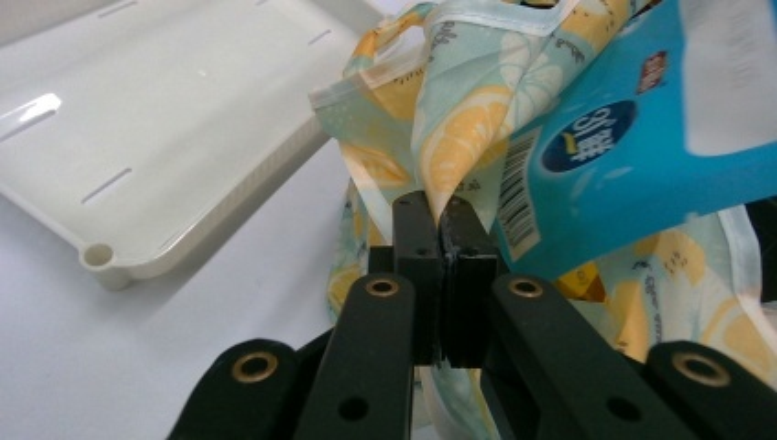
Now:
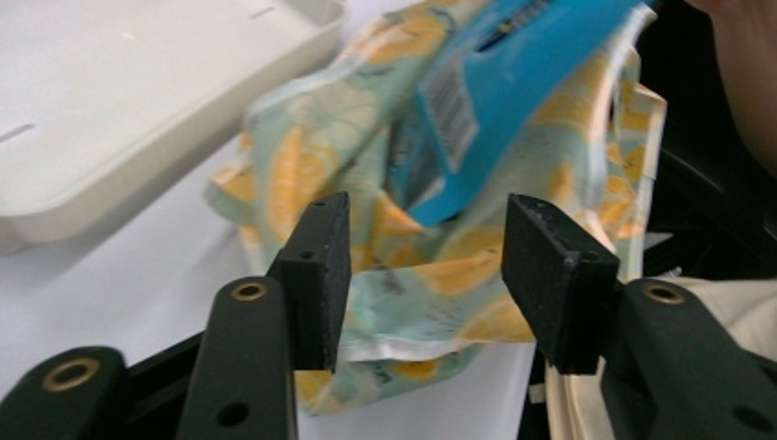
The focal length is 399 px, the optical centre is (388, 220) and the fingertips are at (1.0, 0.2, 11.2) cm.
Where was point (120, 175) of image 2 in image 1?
[216, 211]
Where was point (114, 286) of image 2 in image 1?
[204, 316]
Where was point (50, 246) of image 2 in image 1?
[152, 280]
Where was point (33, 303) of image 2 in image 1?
[141, 333]
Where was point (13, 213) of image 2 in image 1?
[138, 262]
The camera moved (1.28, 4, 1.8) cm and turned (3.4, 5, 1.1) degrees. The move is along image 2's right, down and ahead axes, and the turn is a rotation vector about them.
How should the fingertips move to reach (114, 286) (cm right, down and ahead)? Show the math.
In image 1: (204, 316)
Lens distortion: small
With the camera's turn undone = (204, 316) rotated by (-3.4, -5, -1.1) degrees = (159, 351)
Parallax in y = 351 − 286 = 65 px
Pixels from centre = 351 − 220 = 131 px
Depth = (focal length × move down − pixels from centre × move ahead) ÷ parallax = (399 × 4 − 131 × 1.8) ÷ 65 = (1596 − 235.8) ÷ 65 = 1360.2 ÷ 65 = 20.9 cm
Right of the camera ≈ -14.5 cm
Down from the camera ≈ 3.5 cm
From the fingertips = (right, down, depth) − fingertips = (-14.5, 3.5, 20.9) − (1.0, 0.2, 11.2) = (-15.5, 3.3, 9.7) cm
Between the fingers? no
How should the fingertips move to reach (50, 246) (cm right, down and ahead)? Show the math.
In image 1: (152, 280)
Lens distortion: small
With the camera's turn undone = (152, 280) rotated by (-3.4, -5, -1.1) degrees = (101, 314)
Parallax in y = 314 − 246 = 68 px
Pixels from centre = 314 − 220 = 94 px
Depth = (focal length × move down − pixels from centre × move ahead) ÷ parallax = (399 × 4 − 94 × 1.8) ÷ 68 = (1596 − 169.2) ÷ 68 = 1426.8 ÷ 68 = 21.0 cm
Right of the camera ≈ -18.0 cm
Down from the camera ≈ 1.4 cm
From the fingertips = (right, down, depth) − fingertips = (-18.0, 1.4, 21.0) − (1.0, 0.2, 11.2) = (-19.0, 1.2, 9.8) cm
Between the fingers? no
